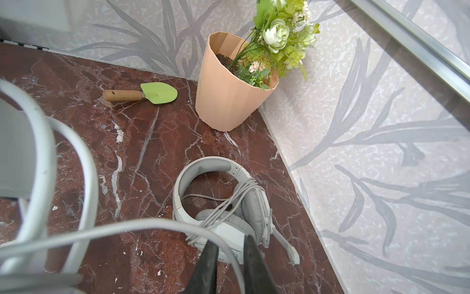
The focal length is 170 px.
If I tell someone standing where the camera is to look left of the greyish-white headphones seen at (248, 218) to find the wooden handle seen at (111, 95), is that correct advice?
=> yes
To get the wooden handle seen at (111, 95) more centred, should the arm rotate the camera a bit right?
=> no
